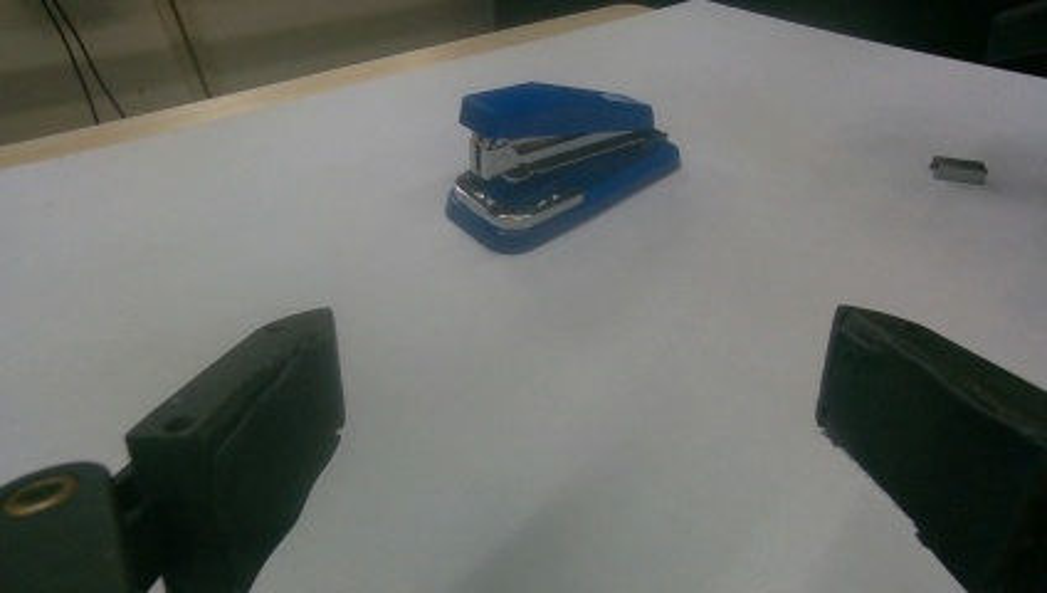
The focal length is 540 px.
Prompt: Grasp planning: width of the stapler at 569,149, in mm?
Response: 68 millimeters

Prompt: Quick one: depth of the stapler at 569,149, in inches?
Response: 10.4 inches

